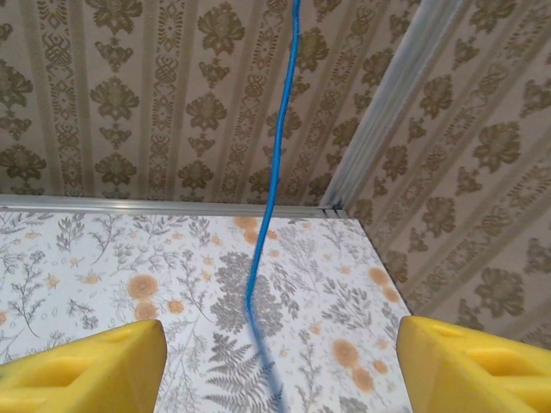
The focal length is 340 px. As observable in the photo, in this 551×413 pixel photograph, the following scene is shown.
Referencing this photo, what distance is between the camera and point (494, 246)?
450mm

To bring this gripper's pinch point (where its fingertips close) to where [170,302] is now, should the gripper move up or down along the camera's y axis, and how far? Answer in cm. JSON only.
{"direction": "down", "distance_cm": 9.8}

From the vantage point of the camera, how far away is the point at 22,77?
0.462 meters

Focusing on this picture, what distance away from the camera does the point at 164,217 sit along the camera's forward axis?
0.577 meters

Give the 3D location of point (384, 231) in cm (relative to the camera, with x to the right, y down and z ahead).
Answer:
(20.7, 4.8, 65.3)

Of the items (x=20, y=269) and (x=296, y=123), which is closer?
(x=20, y=269)

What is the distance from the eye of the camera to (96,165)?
1.922ft

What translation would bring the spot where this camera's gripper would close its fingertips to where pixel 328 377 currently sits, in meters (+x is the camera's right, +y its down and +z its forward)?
(0.067, 0.196, 0.360)

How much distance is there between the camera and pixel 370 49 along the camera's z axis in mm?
561

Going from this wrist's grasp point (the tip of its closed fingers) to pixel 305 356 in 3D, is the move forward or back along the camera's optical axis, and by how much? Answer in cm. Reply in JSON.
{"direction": "forward", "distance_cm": 37.2}

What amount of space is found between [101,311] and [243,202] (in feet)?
1.222

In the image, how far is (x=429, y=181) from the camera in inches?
21.90

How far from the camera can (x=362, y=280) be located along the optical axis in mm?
602

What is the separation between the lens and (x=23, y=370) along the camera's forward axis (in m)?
0.065

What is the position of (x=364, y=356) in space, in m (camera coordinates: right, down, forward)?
(0.127, 0.221, 0.492)

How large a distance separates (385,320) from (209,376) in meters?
0.297

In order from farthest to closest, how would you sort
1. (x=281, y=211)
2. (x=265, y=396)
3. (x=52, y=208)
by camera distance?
(x=281, y=211)
(x=52, y=208)
(x=265, y=396)

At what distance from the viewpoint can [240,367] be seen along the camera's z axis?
1.409 ft

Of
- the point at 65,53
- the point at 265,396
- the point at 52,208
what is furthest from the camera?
the point at 52,208

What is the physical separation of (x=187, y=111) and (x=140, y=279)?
10.94 inches

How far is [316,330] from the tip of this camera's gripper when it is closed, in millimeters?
438

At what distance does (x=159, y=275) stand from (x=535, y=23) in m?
0.595

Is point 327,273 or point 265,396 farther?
point 327,273

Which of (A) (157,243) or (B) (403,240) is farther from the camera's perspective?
(B) (403,240)

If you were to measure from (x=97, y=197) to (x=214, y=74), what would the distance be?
32.5 centimetres

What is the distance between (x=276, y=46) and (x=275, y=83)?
61 mm

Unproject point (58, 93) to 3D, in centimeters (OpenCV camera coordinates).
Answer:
(-32.3, -16.6, 48.8)
